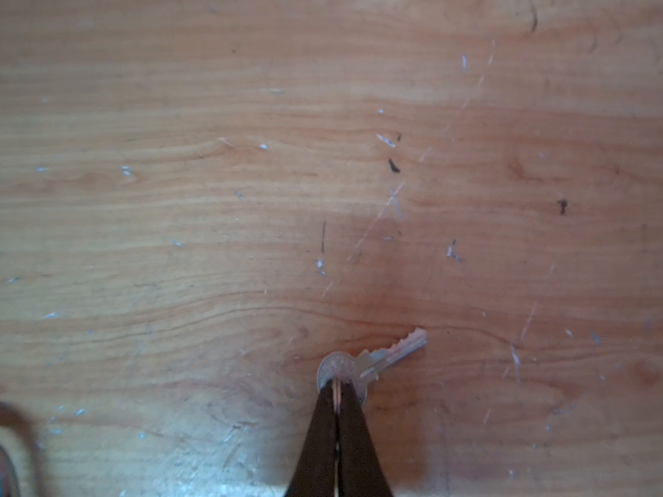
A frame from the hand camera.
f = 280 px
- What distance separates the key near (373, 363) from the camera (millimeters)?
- Maybe 105mm.
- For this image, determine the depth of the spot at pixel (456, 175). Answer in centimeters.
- It's 11.2cm away.
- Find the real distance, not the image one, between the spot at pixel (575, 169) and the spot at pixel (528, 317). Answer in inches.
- Straight line: 2.4in.
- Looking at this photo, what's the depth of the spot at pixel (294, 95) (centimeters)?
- The camera is 11.8cm from the spot at pixel (294, 95).
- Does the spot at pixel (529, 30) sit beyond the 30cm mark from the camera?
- No
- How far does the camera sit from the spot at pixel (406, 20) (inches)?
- Approximately 4.7in.
